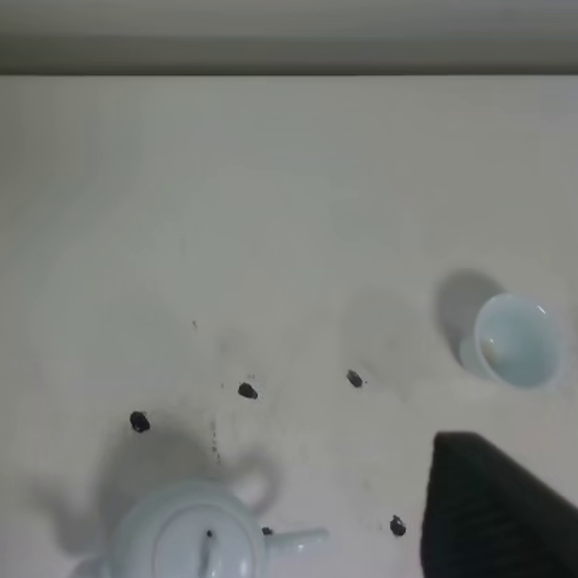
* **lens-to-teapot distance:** 38 cm
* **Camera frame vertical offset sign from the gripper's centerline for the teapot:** down
